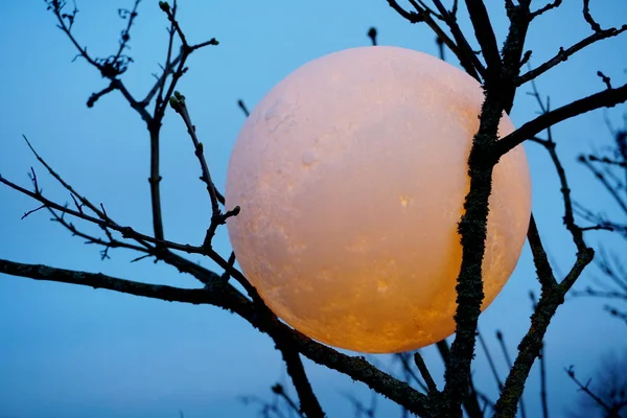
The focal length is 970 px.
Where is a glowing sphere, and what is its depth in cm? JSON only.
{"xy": [368, 199], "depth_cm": 55.0}
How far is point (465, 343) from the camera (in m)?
0.612
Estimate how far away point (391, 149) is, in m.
0.555
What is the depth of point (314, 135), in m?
0.563
